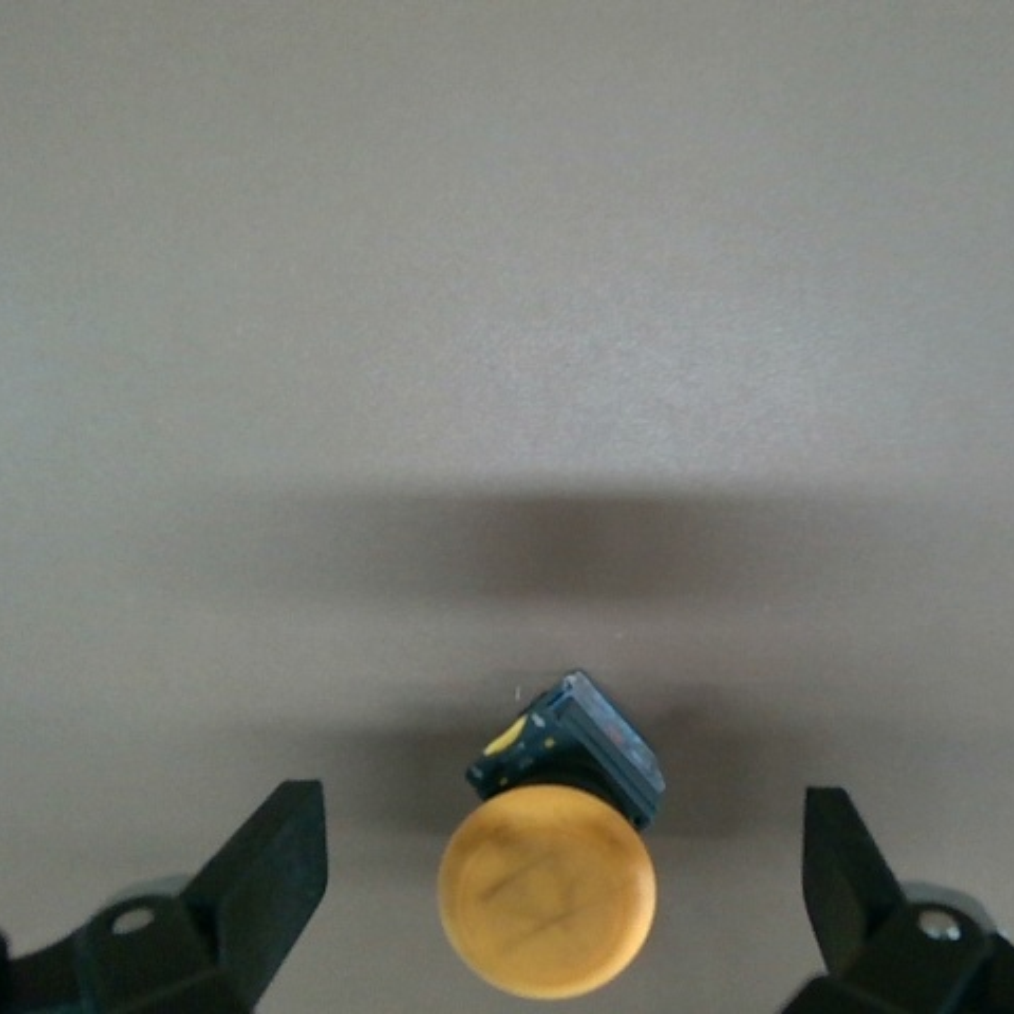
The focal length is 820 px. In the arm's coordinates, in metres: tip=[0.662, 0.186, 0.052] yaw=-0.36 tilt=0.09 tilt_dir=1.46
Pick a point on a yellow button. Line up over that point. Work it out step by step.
Yellow button: pixel (552, 854)
Where the gripper would land: (572, 807)
Gap right in the picture ~ -0.001 m
Gap up in the picture ~ 0.001 m
Picture right, in the arm's axes = (cos(yaw), sin(yaw)) = (cos(-0.36), sin(-0.36)) = (0.936, -0.352)
Picture up, in the arm's axes = (-sin(yaw), cos(yaw)) = (0.352, 0.936)
Move = gap right * picture right + gap up * picture up = -0.001 * (0.936, -0.352) + 0.001 * (0.352, 0.936) = (-0.001, 0.001) m
Goal = tip + move = (0.662, 0.186) + (-0.001, 0.001) = (0.661, 0.187) m
Distance to move = sqrt((-0.001)**2 + 0.001**2) = 0.001 m
Already lined up (within 0.02 m)? 0.001 < 0.02, so yes
